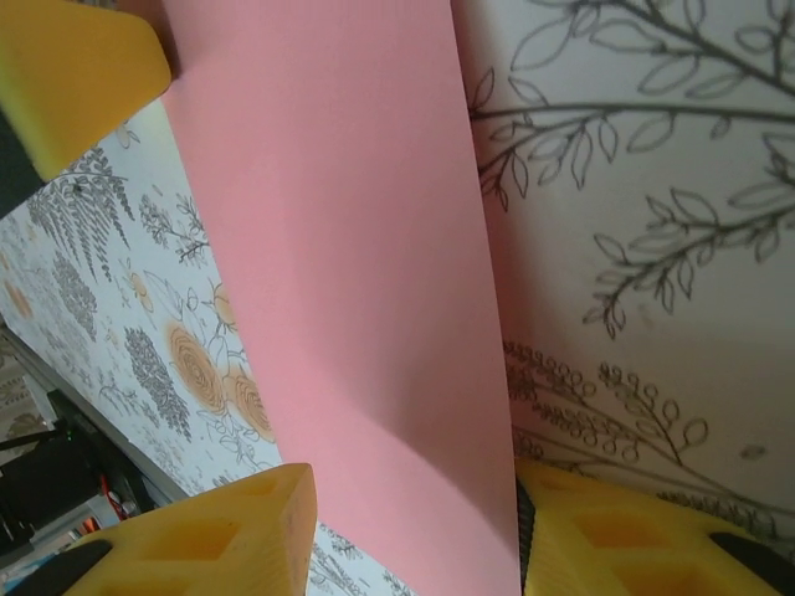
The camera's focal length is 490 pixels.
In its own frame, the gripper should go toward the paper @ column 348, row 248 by 0.5 inches left and 1.5 inches up.
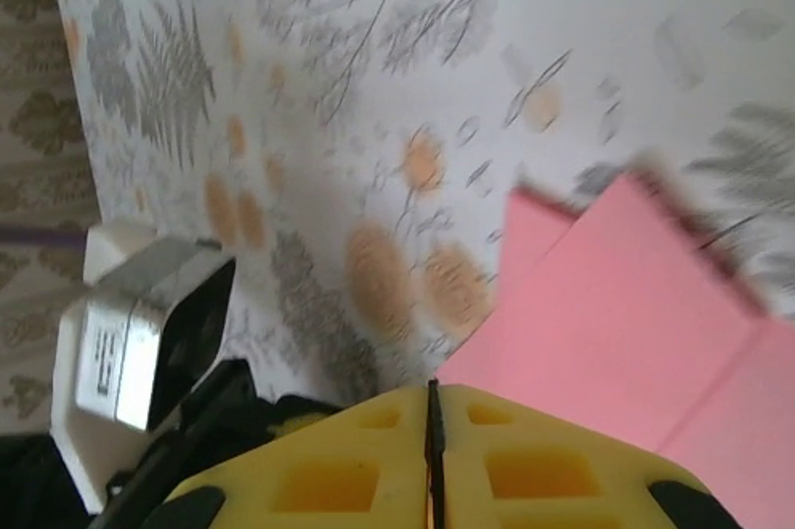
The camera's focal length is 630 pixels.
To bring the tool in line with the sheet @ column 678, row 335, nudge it right.
